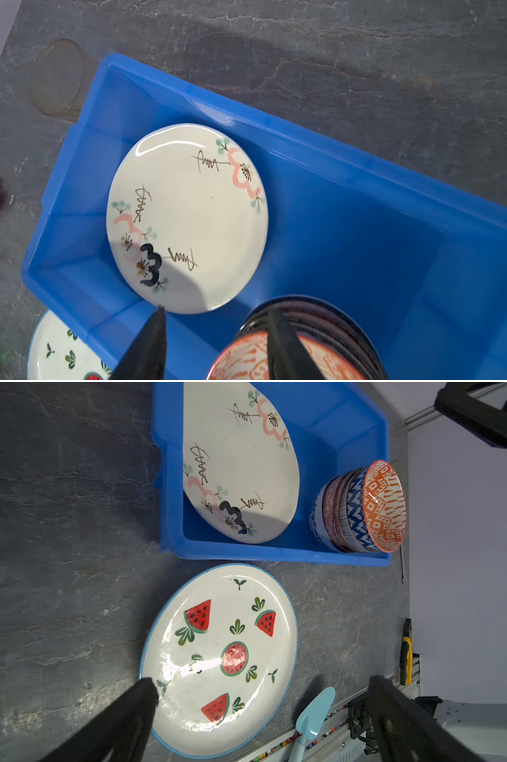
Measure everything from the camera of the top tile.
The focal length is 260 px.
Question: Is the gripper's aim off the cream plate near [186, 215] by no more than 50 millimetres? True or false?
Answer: false

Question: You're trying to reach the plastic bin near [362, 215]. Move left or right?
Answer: Right, as far as I can tell.

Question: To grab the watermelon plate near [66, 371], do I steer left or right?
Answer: Left, as far as I can tell.

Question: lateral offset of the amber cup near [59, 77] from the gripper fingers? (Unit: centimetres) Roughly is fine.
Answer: Maybe 17 centimetres left.

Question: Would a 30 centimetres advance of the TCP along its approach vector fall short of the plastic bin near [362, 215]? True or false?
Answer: false

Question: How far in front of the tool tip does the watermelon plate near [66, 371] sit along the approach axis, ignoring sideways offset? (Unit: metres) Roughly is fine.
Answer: Around 0.14 metres forward.

